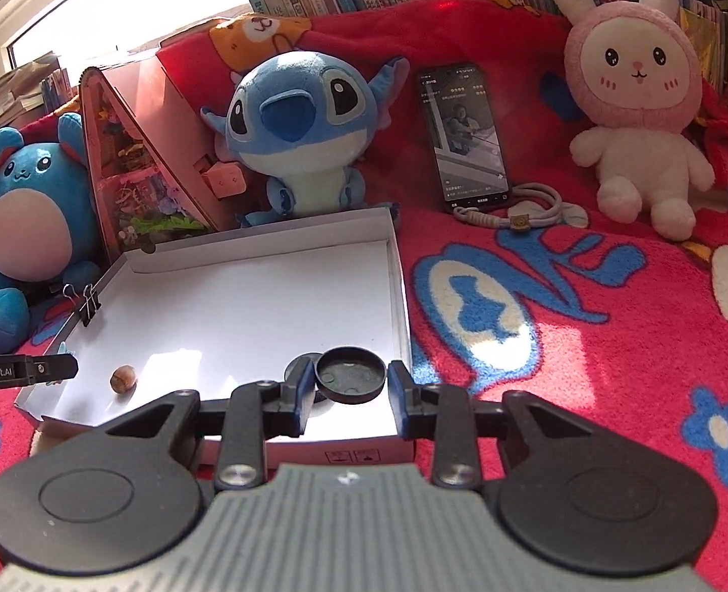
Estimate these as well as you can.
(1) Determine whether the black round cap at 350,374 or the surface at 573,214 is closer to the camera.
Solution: black round cap at 350,374
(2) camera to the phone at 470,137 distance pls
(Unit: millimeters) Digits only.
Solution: 363
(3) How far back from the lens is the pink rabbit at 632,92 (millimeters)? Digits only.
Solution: 257
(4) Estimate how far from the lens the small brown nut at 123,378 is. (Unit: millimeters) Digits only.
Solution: 233
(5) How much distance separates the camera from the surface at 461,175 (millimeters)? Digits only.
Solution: 373
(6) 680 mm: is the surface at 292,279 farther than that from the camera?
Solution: nope
